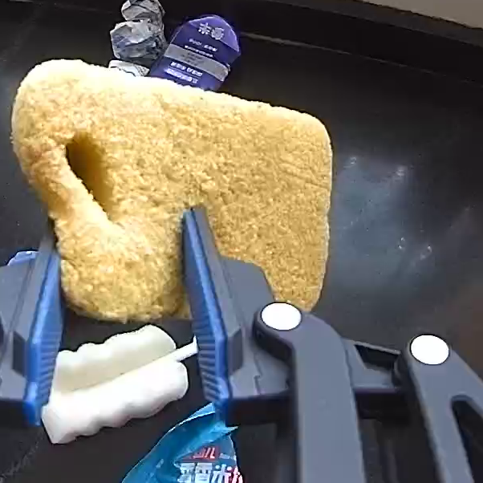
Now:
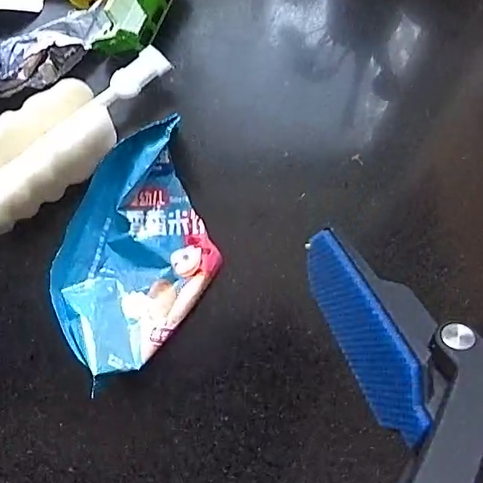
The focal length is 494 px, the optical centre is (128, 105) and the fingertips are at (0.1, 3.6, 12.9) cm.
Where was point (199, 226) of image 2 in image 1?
[238, 480]
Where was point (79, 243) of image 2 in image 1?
[133, 479]
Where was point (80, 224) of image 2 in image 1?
[140, 465]
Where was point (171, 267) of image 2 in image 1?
out of view
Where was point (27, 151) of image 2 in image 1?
[103, 386]
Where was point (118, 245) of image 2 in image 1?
[164, 482]
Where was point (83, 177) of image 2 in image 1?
[147, 414]
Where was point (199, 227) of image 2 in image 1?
[238, 481]
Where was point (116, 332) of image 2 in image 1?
out of view
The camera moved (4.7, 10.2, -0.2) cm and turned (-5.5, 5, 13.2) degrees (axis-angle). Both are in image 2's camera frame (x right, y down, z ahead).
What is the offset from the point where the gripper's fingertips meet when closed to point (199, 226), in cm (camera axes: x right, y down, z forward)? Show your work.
In image 1: (238, 480)
Lens distortion: too large to triangulate
Depth by eye: about 22.1 cm
Right of the camera = (x - centre x) * depth / focal length = (199 - 128) * 22.1 / 494 = 3.2 cm
Down from the camera = (y - centre y) * depth / focal length = (226 - 105) * 22.1 / 494 = 5.4 cm
Offset = (right, down, depth) - fingertips = (3.2, 5.4, 22.1) - (0.1, 3.6, 12.9) = (3.1, 1.8, 9.2) cm
Would closing now pinch that exact spot? no
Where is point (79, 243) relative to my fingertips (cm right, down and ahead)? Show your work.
In image 1: (133, 479)
Lens distortion: too large to triangulate
Depth by eye: about 21.4 cm
Right of the camera: about -2.2 cm
Down from the camera: about 6.2 cm
Offset = (right, down, depth) - fingertips = (-2.2, 6.2, 21.4) - (0.1, 3.6, 12.9) = (-2.3, 2.6, 8.5) cm
Would closing now pinch that exact spot? no
